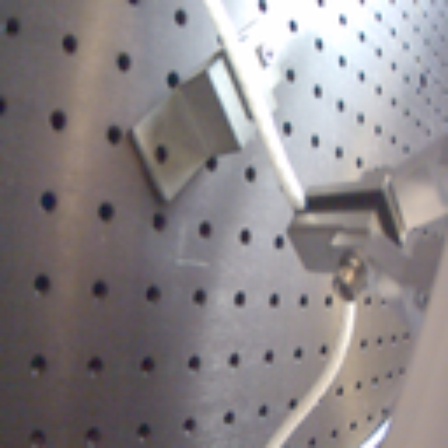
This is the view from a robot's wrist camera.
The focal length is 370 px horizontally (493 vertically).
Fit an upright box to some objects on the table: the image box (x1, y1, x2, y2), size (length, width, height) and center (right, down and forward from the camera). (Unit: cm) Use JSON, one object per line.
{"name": "metal angle bracket", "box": [130, 52, 256, 203], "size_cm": [4.4, 3.0, 2.9], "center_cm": [-1.2, -3.0, 15.5]}

